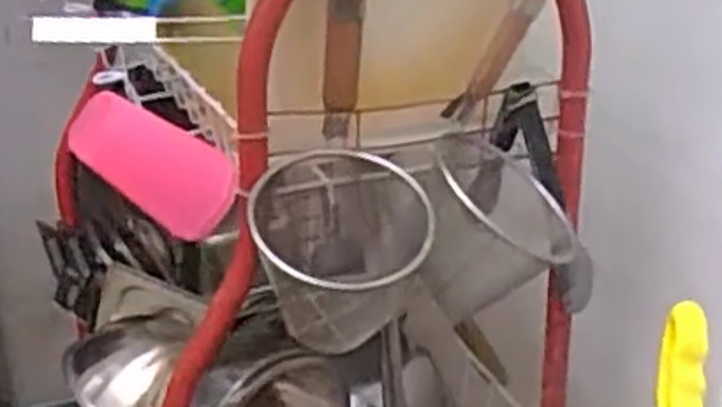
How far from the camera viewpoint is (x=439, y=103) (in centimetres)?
88.8

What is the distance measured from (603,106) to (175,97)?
458mm

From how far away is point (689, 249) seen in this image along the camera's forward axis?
1137 millimetres

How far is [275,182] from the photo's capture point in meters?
0.866

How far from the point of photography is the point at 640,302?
1177 mm

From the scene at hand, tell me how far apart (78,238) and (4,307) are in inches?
7.45

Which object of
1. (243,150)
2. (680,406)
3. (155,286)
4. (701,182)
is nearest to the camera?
(680,406)

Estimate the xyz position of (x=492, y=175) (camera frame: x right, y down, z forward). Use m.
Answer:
(0.116, -0.025, 0.957)

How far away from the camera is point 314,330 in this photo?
0.878 m

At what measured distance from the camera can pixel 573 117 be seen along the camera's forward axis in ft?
3.040

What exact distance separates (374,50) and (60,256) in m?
0.768

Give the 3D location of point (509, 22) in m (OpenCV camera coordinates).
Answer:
(0.116, -0.142, 0.844)

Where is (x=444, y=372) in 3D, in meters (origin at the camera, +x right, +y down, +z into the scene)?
(0.096, 0.194, 1.243)

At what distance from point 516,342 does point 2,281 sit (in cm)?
72.7

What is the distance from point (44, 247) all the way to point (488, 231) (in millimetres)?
816

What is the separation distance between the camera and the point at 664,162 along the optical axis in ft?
3.611

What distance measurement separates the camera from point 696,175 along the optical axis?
3.598 ft

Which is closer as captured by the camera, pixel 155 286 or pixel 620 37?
pixel 620 37

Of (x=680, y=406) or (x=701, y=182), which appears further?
(x=701, y=182)

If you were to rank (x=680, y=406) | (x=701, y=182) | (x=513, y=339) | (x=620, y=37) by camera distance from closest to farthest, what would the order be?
(x=680, y=406)
(x=620, y=37)
(x=701, y=182)
(x=513, y=339)

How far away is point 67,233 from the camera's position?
1.456 metres

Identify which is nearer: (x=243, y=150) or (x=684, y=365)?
(x=684, y=365)

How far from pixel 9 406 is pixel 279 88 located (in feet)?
3.391
